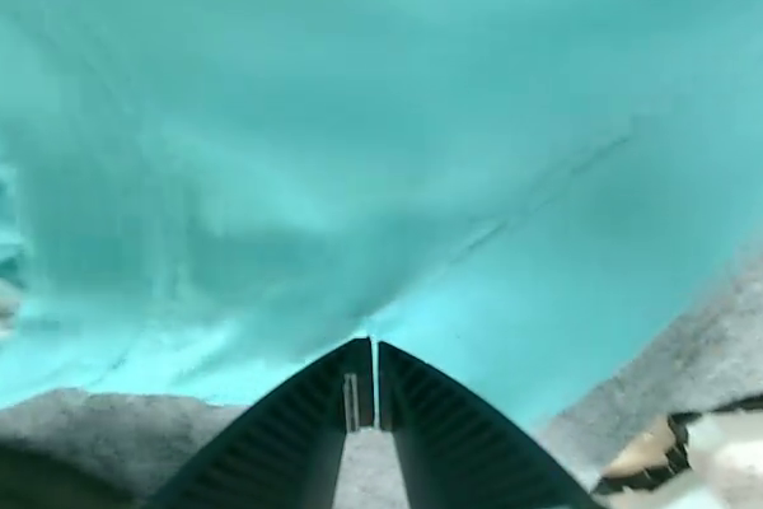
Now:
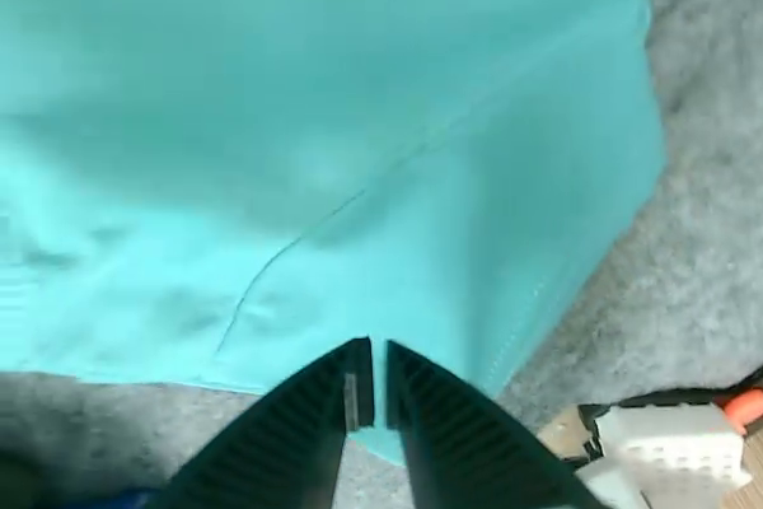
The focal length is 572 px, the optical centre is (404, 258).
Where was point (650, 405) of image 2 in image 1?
[739, 410]
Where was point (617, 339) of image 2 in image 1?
[721, 345]
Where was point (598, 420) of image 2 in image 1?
[690, 428]
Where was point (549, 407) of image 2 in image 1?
[647, 416]
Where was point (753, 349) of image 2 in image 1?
out of view
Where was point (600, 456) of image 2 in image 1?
[686, 464]
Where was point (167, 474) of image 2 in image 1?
hidden
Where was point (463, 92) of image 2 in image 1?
[631, 93]
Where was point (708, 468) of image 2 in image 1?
out of view
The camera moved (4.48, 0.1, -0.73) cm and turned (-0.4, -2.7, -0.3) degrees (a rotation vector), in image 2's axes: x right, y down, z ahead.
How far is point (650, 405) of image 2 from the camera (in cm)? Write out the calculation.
In image 1: (739, 410)
Lens distortion: small
With the camera's turn undone = (739, 410) rotated by (0.4, 2.7, 0.3) degrees = (775, 412)
Disparity in x = 775 - 650 = 125 px
Pixels from centre = 775 - 404 = 371 px
Depth = (focal length * move right - pixels from centre * move ahead) / disparity = (572 * 4.48 - 371 * (-0.73)) / 125 = (2562.56 - (-270.83)) / 125 = 2833.39 / 125 = 22.7 cm
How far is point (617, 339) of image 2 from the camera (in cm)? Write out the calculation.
In image 1: (721, 345)
Lens distortion: small
With the camera's turn undone = (721, 345) rotated by (0.4, 2.7, 0.3) degrees = (756, 345)
Disparity in x = 756 - 617 = 139 px
Pixels from centre = 756 - 404 = 352 px
Depth = (focal length * move right - pixels from centre * move ahead) / disparity = (572 * 4.48 - 352 * (-0.73)) / 139 = (2562.56 - (-256.96)) / 139 = 2819.52 / 139 = 20.3 cm
